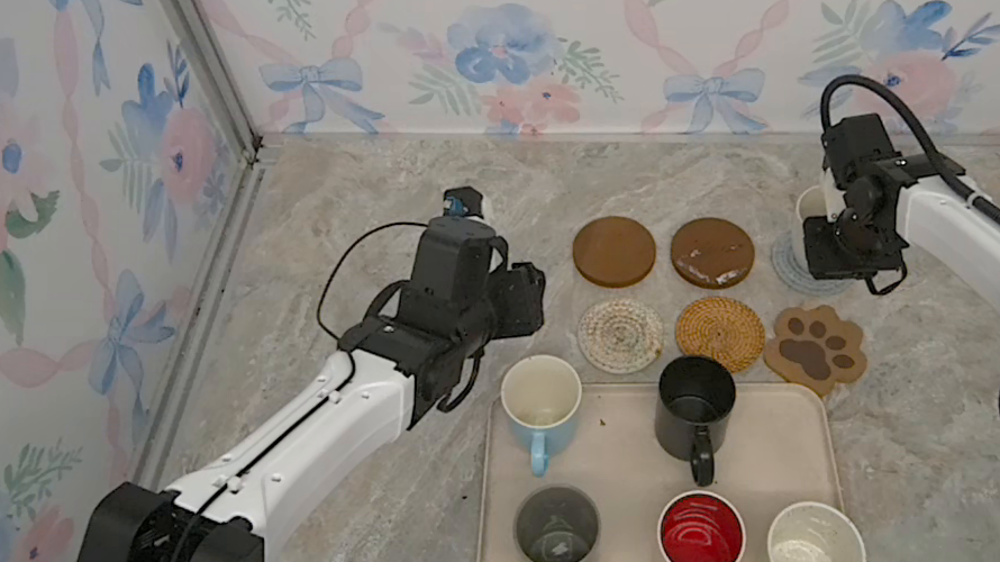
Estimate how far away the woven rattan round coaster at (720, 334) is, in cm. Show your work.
Endpoints: (676, 334), (765, 334)
Physical span ≈ 10.9 cm
Apparent span = 765 - 676 = 89 px
Focal length ≈ 840 px
Depth = focal length * physical span / apparent span = 840 * 10.9 / 89 = 102.9 cm
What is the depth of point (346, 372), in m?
0.582
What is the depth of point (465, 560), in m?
0.854
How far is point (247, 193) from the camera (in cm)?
119.9
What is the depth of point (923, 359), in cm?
100.7
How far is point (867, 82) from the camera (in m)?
0.803
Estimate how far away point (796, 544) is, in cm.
85.4
